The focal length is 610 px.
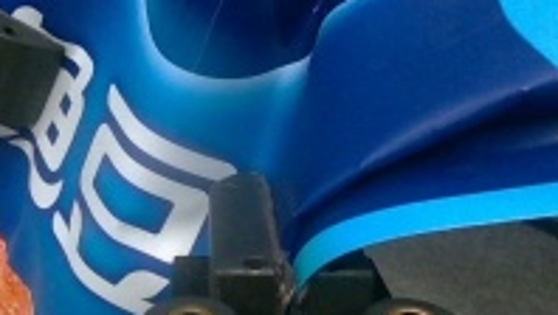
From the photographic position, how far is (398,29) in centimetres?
10.1

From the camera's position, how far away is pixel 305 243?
86 millimetres

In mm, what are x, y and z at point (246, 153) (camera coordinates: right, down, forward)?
(-6, -1, 104)

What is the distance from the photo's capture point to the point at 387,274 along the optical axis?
59.86 inches

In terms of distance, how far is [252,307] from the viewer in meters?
0.07

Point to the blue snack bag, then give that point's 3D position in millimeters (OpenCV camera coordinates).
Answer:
(173, 71), at (-18, -14, 101)

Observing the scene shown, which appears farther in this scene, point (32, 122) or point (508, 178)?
point (32, 122)

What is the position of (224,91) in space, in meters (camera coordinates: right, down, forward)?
(-0.009, -0.011, 0.101)

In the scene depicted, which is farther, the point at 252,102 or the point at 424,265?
the point at 424,265

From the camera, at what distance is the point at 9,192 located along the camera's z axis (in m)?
0.15

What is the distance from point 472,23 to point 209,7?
0.138 ft

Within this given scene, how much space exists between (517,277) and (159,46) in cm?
168.5

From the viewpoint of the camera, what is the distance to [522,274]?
1.65 m

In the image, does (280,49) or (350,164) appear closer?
(350,164)

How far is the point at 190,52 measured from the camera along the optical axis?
3.90 inches

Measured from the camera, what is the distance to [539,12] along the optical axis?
9.2 centimetres

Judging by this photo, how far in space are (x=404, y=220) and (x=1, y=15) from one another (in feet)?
0.26

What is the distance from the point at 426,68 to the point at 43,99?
0.07 metres
